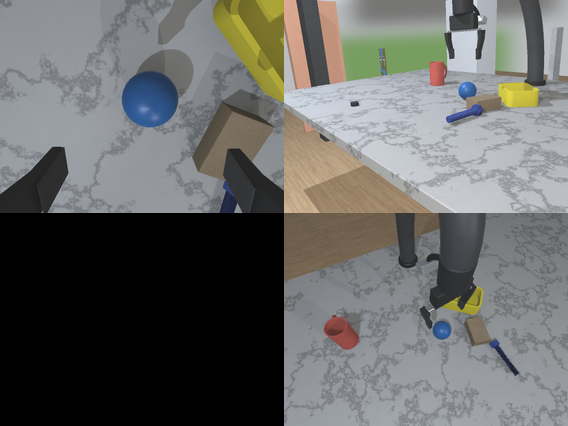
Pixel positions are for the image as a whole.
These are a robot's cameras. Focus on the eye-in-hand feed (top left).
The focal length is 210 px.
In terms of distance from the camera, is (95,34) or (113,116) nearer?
(95,34)

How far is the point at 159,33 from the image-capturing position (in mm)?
251

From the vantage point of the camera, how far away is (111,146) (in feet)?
0.99

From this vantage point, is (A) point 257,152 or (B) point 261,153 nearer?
(A) point 257,152

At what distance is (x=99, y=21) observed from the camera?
0.809 feet

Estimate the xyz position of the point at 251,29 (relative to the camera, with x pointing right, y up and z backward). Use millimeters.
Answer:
(131, 92, -246)

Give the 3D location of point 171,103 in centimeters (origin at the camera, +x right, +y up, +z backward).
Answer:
(3.2, 0.3, -22.0)

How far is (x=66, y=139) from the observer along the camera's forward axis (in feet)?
0.98

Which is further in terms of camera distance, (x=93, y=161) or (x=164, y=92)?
(x=93, y=161)

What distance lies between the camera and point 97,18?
0.24 m

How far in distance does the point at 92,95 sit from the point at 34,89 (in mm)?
78

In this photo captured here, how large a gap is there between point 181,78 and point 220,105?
0.213 ft

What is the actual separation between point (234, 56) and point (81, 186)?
0.30m

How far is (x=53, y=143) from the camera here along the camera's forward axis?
11.91 inches

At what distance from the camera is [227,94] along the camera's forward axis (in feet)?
0.91

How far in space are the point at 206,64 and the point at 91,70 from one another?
0.15 meters

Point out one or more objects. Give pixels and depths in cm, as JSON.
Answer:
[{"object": "box", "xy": [230, 135], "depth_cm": 25.5}, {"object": "ball", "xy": [149, 99], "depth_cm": 21.0}]

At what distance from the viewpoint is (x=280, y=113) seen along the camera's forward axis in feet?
0.93
